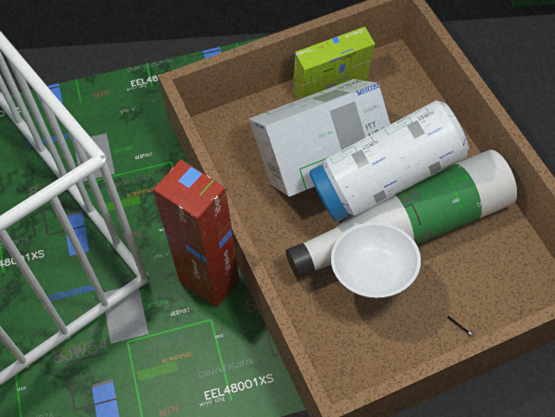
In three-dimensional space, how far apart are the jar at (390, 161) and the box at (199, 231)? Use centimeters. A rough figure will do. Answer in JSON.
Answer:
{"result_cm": 19}
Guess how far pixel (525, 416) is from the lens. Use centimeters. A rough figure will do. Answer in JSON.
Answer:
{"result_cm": 77}
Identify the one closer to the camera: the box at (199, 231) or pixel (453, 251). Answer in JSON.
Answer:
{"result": "box at (199, 231)"}
